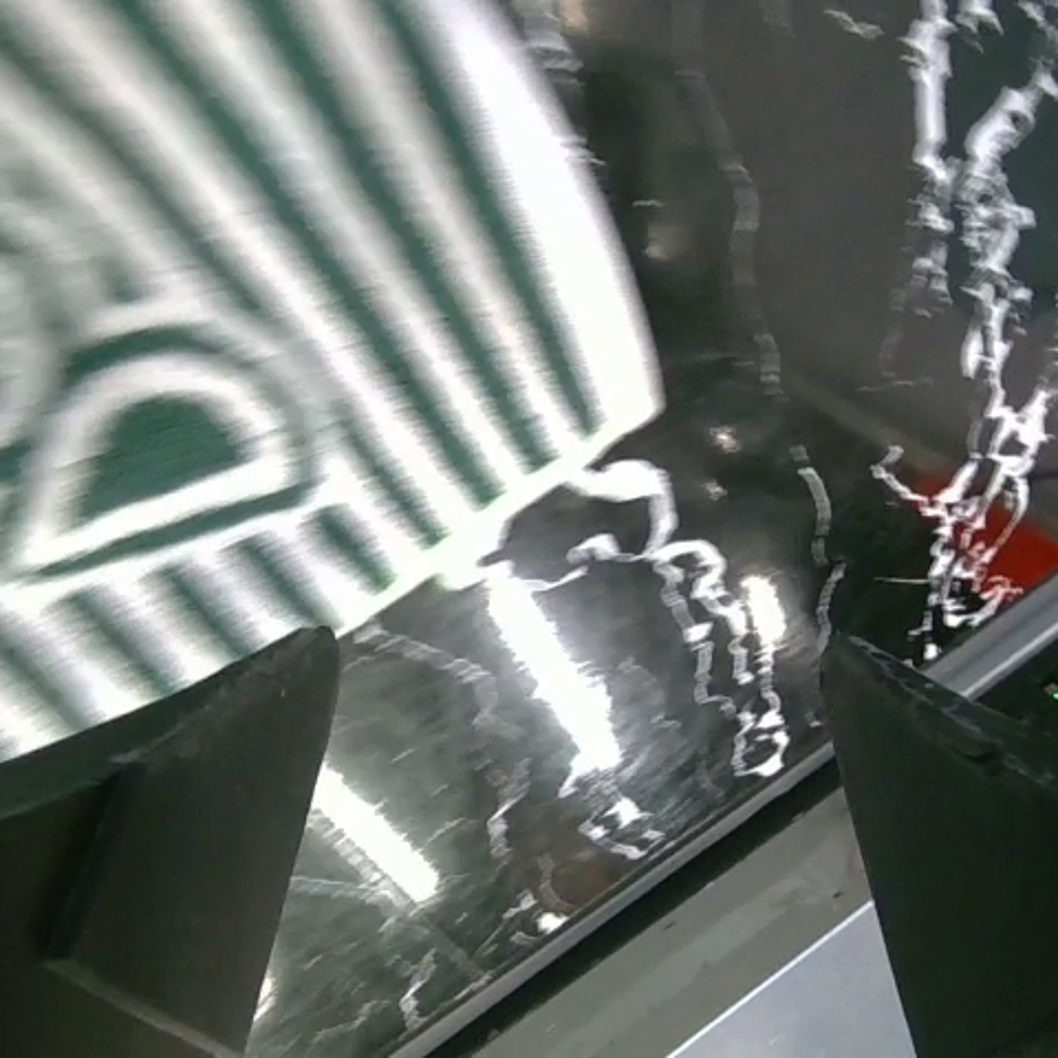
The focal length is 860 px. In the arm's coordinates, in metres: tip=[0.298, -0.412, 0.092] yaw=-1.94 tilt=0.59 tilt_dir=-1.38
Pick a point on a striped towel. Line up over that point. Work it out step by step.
Striped towel: pixel (261, 309)
Spot straight below the gripper: (431, 474)
Gap right in the picture ≈ -0.031 m
Gap up in the picture ≈ 0.045 m
Picture right, in the arm's axes = (cos(yaw), sin(yaw)) = (cos(-1.94), sin(-1.94)) = (-0.361, -0.933)
Picture up, in the arm's axes = (-sin(yaw), cos(yaw)) = (0.933, -0.361)
Move = gap right × picture right + gap up × picture up = -0.031 × (-0.361, -0.933) + 0.045 × (0.933, -0.361) = (0.053, 0.013) m
New position = tip + move = (0.298, -0.412) + (0.053, 0.013) = (0.351, -0.399) m
Distance to move = √(0.053² + 0.013²) = 0.055 m
Already lined up (within 0.02 m)? 0.055 ≥ 0.02, so no
